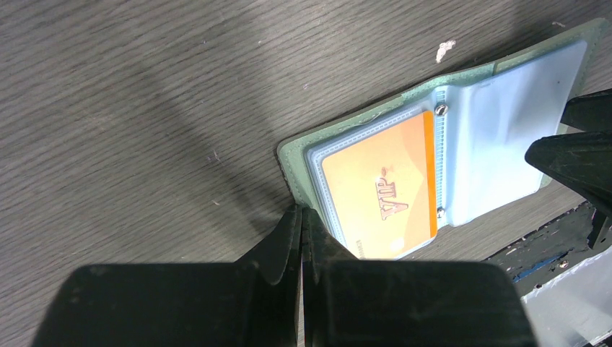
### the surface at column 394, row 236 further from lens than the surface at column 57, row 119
yes

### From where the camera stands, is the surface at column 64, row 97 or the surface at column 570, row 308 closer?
the surface at column 64, row 97

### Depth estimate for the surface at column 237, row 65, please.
106 millimeters

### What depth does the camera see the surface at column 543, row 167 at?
146 millimeters

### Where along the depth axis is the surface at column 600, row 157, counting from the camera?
124 millimeters

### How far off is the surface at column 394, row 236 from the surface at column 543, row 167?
78 millimeters

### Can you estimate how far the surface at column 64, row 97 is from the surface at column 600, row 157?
195 millimeters

